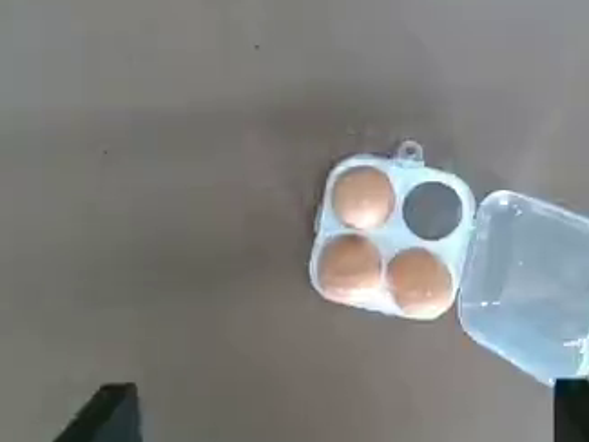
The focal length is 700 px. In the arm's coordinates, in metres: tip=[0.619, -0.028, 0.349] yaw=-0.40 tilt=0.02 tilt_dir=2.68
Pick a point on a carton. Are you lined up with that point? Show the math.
Carton: at (463, 259)
Spot straight below the gripper: (392, 167)
Gap right in the image ≈ 0.046 m
Gap up in the image ≈ -0.059 m
Image right, in the arm's axes = (cos(yaw), sin(yaw)) = (cos(-0.40), sin(-0.40)) = (0.921, -0.389)
Image up, in the arm's axes = (-sin(yaw), cos(yaw)) = (0.389, 0.921)
Move = gap right × image right + gap up × image up = 0.046 × (0.921, -0.389) + (-0.059) × (0.389, 0.921) = (0.019, -0.072) m
New position = tip + move = (0.619, -0.028) + (0.019, -0.072) = (0.638, -0.100) m
Distance to move = √(0.019² + (-0.072)²) = 0.074 m
Lined up (within 0.02 m)? 0.074 ≥ 0.02, so no
